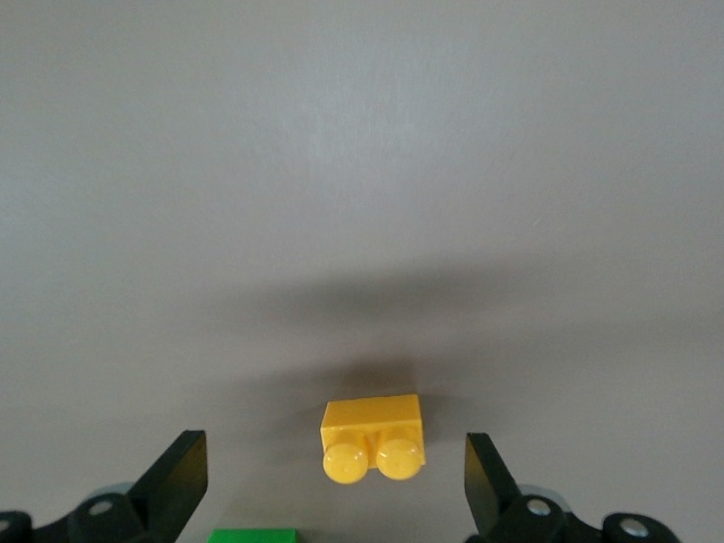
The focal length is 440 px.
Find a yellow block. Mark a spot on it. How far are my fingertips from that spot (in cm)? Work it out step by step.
Where the fingertips would meet: pixel (338, 442), depth ~ 16.4 cm
Yellow block: pixel (368, 432), depth ~ 27.5 cm
Forward = object depth - fingertip depth = 27.5 - 16.4 = 11.1 cm
Right of the fingertips ~ 1.2 cm
Down from the fingertips ~ 3.6 cm
Total distance = sqrt(forward**2 + right**2 + down**2) = sqrt(11.1**2 + 1.2**2 + 3.6**2) = 11.7 cm
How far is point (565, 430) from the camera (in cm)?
30.2
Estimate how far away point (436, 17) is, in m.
0.252
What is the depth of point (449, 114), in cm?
26.3
